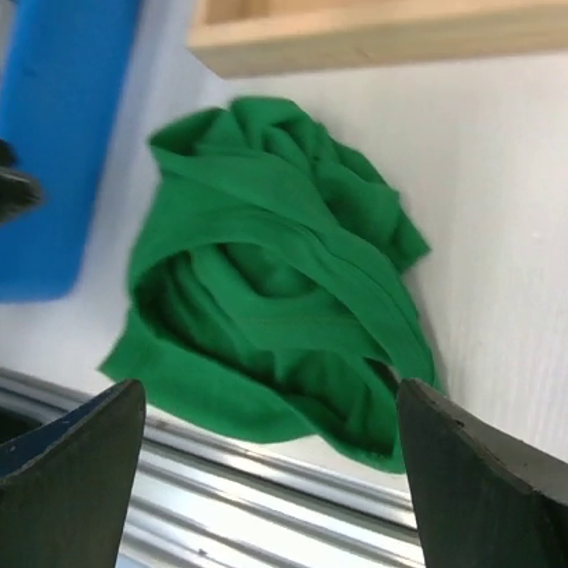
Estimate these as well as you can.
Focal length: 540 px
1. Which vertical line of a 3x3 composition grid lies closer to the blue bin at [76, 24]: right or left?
Left.
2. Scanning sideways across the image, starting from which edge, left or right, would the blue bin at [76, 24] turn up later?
Right.
